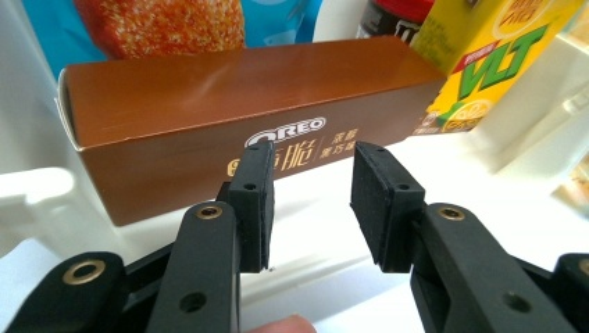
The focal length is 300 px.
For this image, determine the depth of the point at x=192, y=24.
approximately 14.2 cm
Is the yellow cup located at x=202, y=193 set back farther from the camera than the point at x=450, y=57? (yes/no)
not in this picture
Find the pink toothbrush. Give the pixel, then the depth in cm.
not in frame
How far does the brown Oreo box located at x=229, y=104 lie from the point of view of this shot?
approximately 12.5 cm
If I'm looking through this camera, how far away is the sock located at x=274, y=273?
sock not found
